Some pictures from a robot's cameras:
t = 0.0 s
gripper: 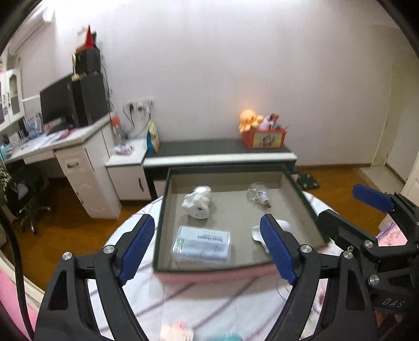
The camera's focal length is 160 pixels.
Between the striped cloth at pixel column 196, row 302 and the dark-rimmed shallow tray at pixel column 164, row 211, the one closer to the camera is the striped cloth.
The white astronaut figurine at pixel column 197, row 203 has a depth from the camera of 28.5 centimetres.
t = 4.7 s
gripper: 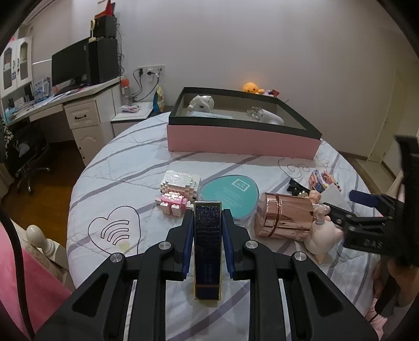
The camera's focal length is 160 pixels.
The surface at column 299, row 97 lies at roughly 130.5 centimetres from the camera.
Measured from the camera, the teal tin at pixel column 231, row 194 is 14.8 centimetres away.
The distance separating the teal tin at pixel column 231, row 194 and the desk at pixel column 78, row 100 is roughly 113.5 centimetres.
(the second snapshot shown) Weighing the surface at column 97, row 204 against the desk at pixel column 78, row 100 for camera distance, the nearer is the surface at column 97, row 204.
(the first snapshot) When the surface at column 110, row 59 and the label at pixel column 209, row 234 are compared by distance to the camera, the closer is the label at pixel column 209, row 234.
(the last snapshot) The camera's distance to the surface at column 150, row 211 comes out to 16.0 centimetres.
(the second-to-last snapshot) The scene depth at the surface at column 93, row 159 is 85.1 centimetres.
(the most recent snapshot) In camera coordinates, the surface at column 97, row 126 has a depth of 87.0 centimetres.
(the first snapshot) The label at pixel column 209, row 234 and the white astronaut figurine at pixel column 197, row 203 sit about 6.5 centimetres from each other.
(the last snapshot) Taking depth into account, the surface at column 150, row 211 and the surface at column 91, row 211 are 7.3 centimetres apart.
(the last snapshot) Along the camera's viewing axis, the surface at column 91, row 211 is 14.7 centimetres out.
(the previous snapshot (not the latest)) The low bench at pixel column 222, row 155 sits 113.8 centimetres from the camera.
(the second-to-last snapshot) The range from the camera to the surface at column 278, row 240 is 8.3 centimetres.
